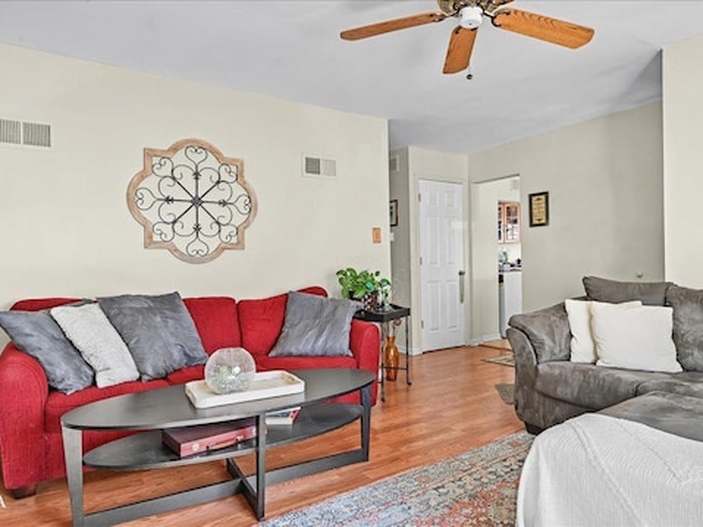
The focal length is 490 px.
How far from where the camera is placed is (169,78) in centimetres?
365

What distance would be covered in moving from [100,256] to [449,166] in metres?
3.90

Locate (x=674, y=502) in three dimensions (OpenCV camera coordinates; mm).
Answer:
(770, 570, 1130)

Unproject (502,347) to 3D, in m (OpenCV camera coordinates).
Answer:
(1.82, 1.00, 5.82)

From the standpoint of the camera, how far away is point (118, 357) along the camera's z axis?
8.84ft

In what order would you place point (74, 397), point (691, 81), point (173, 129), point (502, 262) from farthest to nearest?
point (502, 262) > point (173, 129) > point (691, 81) > point (74, 397)

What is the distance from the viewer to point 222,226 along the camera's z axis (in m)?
3.83

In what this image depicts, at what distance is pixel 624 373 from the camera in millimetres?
2506

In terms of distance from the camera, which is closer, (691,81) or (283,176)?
(691,81)

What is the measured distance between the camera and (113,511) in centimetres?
205

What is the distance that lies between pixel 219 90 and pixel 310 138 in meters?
0.82

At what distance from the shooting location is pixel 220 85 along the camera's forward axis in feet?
12.5

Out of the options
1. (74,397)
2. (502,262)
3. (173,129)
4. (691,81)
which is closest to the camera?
(74,397)

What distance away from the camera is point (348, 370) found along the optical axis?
2.73 meters

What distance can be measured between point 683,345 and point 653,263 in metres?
1.80

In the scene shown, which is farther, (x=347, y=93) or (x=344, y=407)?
(x=347, y=93)

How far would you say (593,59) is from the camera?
3.26 m

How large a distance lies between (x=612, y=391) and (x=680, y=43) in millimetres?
2275

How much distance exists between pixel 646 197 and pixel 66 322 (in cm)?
442

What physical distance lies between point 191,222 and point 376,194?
1707 mm

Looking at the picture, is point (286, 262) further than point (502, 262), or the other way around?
point (502, 262)

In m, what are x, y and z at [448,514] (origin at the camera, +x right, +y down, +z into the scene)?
(0.40, 1.03, 2.00)

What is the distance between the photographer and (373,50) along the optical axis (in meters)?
3.16
